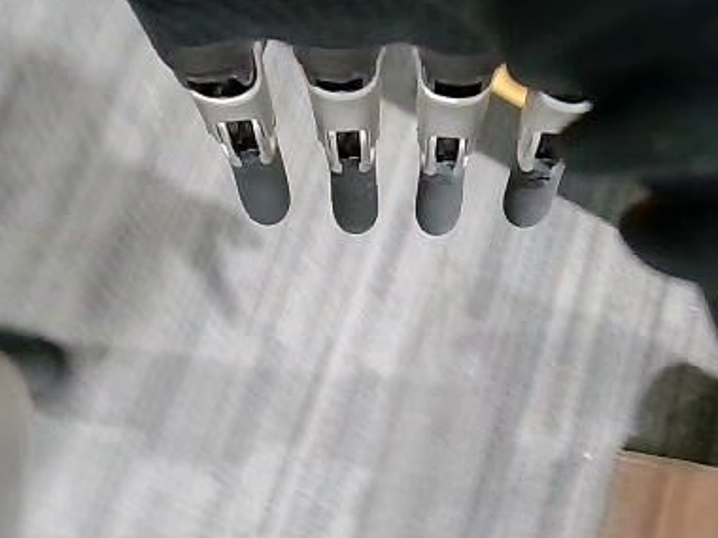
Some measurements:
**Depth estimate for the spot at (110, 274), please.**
Approximately 51.5 centimeters.

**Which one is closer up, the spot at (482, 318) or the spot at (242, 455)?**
The spot at (242, 455) is closer to the camera.

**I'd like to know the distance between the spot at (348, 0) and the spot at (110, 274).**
Just about 49.1 centimeters.

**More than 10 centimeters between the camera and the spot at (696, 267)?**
no

